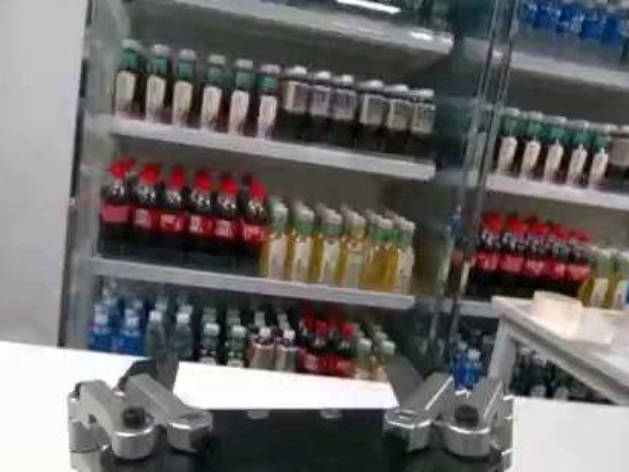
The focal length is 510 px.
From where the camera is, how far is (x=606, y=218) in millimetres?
1899

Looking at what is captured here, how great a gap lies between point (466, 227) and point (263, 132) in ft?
1.878

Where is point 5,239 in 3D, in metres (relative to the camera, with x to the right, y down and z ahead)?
(-1.126, 0.014, 1.714)

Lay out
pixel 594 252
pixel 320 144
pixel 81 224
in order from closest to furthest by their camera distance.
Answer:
1. pixel 81 224
2. pixel 320 144
3. pixel 594 252

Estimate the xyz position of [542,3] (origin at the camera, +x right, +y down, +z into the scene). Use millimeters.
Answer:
(627, -644, 1485)

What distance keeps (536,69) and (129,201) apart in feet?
3.751

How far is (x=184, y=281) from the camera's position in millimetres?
1281

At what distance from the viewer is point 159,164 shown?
147.1 cm

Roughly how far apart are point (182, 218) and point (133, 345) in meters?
0.356

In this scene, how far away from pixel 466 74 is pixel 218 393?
43.47 inches

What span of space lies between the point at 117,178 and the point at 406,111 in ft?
2.604

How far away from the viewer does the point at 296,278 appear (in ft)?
4.509

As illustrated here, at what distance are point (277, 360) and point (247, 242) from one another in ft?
1.086

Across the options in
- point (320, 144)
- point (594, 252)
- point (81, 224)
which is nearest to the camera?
point (81, 224)

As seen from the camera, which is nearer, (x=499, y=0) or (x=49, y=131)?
(x=499, y=0)

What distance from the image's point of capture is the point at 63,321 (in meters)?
1.149

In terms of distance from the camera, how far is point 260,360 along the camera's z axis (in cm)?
136.2

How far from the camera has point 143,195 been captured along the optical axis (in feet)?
4.145

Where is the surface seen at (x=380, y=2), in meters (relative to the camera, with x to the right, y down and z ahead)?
(0.170, -0.620, 1.373)

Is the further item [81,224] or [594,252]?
[594,252]

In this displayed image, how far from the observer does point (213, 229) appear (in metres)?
1.304

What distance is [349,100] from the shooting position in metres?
1.372
